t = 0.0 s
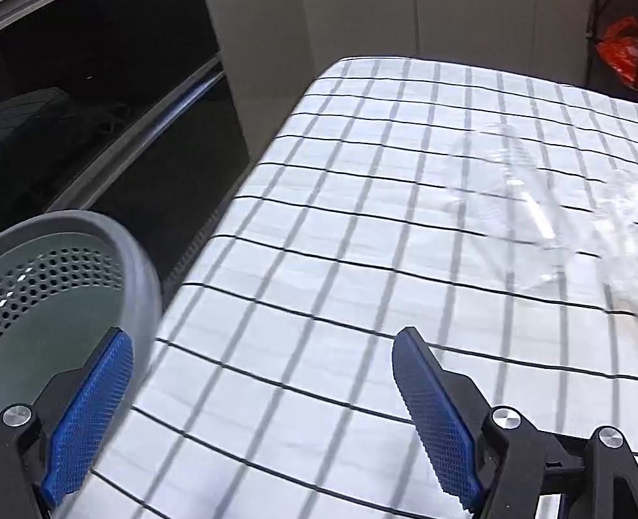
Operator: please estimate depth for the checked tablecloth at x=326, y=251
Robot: Roughly 10.9 inches.
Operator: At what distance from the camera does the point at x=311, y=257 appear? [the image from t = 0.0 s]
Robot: About 10.9 inches.
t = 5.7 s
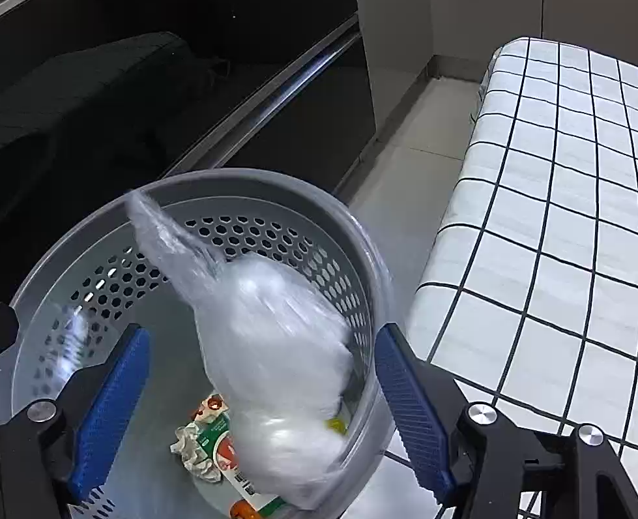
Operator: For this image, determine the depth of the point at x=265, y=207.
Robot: Depth: 10.9 inches.
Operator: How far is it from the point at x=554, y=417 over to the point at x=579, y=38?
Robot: Straight line: 45.0 inches.
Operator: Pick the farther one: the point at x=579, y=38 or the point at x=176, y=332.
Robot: The point at x=579, y=38, it's more distant.
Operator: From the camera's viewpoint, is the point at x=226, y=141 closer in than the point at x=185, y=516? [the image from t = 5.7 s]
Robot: no
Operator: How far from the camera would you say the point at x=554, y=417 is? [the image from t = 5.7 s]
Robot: About 6.3 inches from the camera.
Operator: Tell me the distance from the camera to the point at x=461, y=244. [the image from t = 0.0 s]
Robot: The camera is 10.6 inches from the point at x=461, y=244.
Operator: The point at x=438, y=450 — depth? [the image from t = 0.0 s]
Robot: That's 3.4 inches.
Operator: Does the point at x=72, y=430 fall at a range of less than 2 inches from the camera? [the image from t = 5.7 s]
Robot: no
